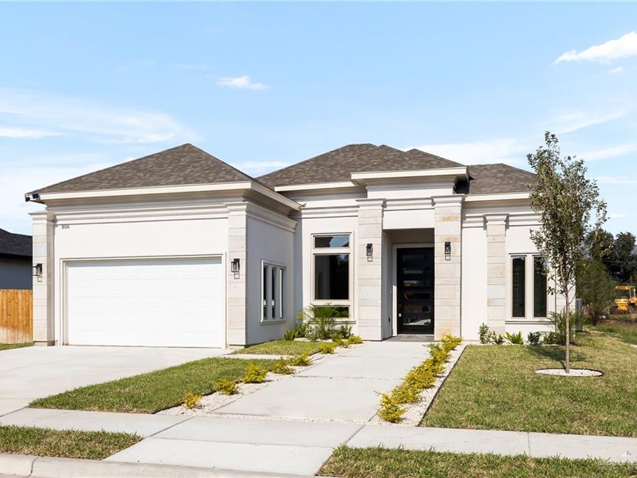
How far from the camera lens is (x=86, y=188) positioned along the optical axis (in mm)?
20101

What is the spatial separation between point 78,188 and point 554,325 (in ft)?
47.0

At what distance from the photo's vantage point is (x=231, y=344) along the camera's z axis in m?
18.7

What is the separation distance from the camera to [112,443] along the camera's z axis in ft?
26.2

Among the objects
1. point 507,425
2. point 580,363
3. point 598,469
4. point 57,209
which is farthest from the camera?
point 57,209

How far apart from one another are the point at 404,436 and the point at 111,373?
7.46 meters

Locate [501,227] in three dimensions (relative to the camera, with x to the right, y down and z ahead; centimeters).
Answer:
(544, -36, 2107)

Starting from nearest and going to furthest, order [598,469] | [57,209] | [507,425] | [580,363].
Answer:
1. [598,469]
2. [507,425]
3. [580,363]
4. [57,209]

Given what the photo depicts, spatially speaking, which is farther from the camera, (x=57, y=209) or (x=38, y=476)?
(x=57, y=209)

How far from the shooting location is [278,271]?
21399 millimetres

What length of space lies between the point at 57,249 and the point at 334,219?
8.44m

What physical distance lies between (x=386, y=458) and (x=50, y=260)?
15402 mm

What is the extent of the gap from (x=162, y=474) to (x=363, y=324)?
14727 mm

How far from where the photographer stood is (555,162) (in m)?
13.9

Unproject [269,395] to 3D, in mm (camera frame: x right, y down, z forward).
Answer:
(-784, 2515, 11282)

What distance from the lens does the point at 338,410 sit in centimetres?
1006

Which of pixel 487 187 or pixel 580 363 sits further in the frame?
pixel 487 187

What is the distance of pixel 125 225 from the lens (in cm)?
1988

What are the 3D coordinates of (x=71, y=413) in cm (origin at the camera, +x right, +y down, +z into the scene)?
(-343, 243, 970)

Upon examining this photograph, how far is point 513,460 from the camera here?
7279 millimetres

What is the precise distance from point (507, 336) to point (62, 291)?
13.1 meters

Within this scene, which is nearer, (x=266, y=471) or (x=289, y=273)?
(x=266, y=471)

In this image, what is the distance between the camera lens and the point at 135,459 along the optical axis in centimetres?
738
